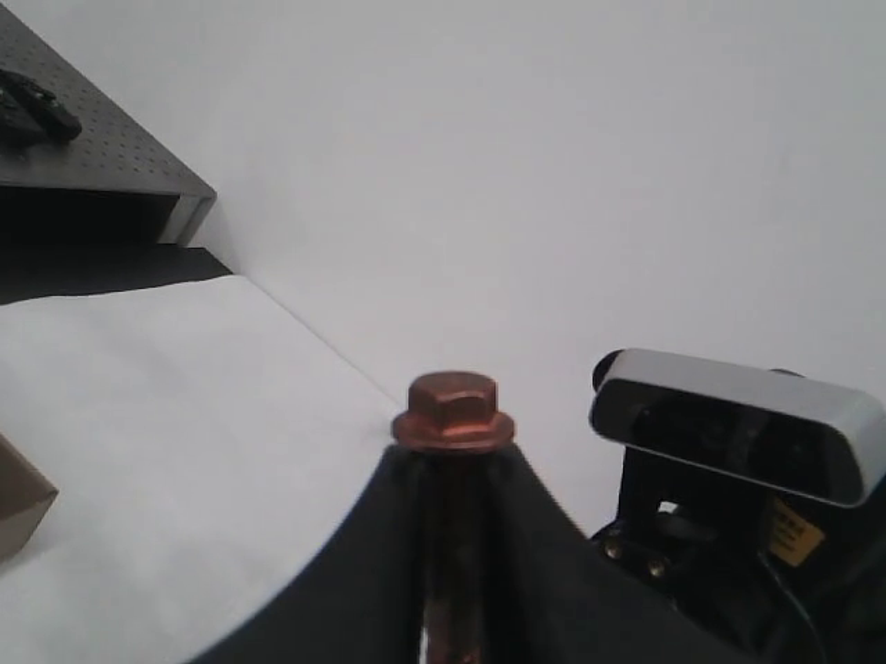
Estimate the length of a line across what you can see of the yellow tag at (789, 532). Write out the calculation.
Actual size ≈ 1.7 cm
Edge pixels: (773, 555), (801, 517)
Apparent size = sqrt((801 - 773)^2 + (555 - 517)^2) = 47 px
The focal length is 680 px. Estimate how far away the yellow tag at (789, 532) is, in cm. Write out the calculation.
Depth = focal length * actual size / apparent size = 680 * 1.7 / 47 = 24.6 cm
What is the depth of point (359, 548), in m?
0.082
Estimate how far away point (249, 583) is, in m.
0.468
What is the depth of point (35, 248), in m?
0.630
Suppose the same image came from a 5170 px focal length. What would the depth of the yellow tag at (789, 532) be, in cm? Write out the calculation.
Depth = focal length * actual size / apparent size = 5170 * 1.7 / 47 = 187.0 cm
